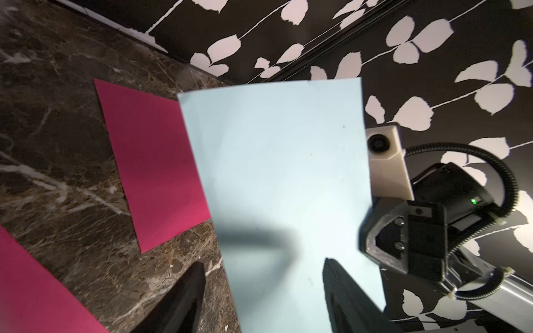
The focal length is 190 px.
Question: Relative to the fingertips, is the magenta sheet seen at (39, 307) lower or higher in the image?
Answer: lower

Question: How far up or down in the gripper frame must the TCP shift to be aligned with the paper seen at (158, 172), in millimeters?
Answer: 45 mm down

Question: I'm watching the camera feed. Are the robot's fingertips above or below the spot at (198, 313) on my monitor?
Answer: above

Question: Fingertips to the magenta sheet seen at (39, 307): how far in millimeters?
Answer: 181 mm

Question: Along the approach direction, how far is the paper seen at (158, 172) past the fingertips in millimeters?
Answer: 168 mm

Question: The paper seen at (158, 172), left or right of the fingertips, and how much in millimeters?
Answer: 146 mm left

